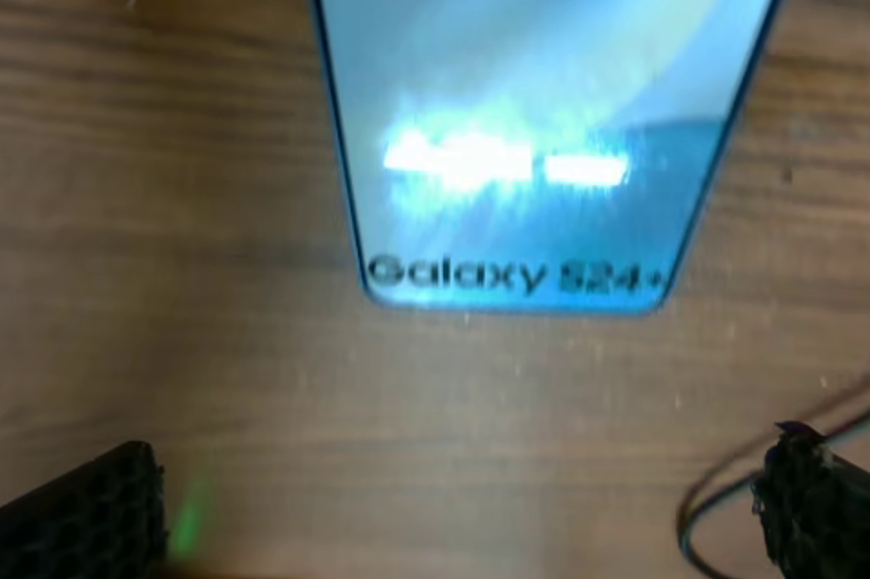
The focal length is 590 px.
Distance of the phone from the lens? Estimated at 109 millimeters.
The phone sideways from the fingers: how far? From here, 19 millimeters right.
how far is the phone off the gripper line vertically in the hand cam Offset is 51 millimeters up.
